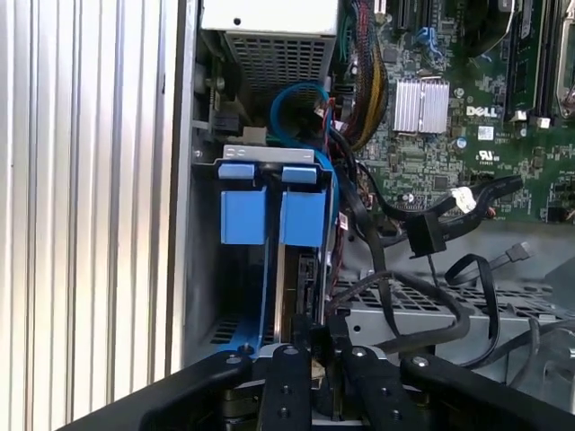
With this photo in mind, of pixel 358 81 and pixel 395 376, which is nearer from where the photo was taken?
pixel 395 376

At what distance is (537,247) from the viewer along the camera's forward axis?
31.7 centimetres

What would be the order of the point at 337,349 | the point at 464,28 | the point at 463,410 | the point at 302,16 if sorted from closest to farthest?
the point at 463,410, the point at 337,349, the point at 302,16, the point at 464,28

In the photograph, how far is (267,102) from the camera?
0.255 meters

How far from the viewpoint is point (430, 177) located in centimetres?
30.5

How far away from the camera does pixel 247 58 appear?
0.624 ft

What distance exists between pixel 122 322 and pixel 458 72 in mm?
380

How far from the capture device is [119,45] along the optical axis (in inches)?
12.84

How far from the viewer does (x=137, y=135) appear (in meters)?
0.330

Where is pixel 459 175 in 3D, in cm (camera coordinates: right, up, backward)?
(14.6, 3.8, -30.2)

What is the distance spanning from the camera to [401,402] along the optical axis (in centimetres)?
8.3

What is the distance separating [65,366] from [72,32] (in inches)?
12.52

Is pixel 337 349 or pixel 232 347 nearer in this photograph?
pixel 337 349

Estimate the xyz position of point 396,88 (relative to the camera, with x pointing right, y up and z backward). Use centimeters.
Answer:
(9.1, 11.0, -29.6)

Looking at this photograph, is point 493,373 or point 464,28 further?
point 464,28

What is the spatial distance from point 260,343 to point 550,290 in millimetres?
237

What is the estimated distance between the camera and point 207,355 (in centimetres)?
20.6

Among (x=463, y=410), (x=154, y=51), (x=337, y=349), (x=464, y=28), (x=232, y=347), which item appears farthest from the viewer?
(x=154, y=51)

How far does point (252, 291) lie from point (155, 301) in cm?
9.9

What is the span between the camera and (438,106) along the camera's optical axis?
0.293 metres

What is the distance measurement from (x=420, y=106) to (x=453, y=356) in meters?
0.195

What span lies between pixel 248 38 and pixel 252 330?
0.571ft

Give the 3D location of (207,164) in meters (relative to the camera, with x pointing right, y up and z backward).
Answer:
(-0.040, 0.027, -0.174)
